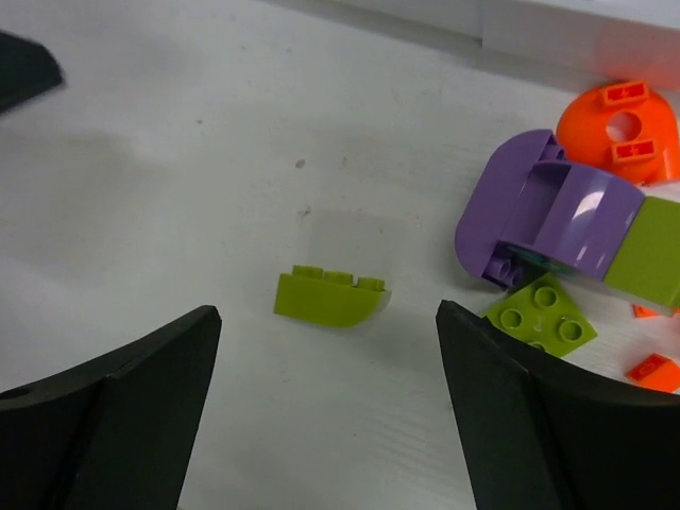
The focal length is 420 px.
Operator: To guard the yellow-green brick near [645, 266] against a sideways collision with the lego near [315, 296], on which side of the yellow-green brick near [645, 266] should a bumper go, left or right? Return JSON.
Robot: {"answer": "left"}
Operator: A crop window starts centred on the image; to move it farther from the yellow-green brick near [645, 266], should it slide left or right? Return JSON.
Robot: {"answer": "left"}
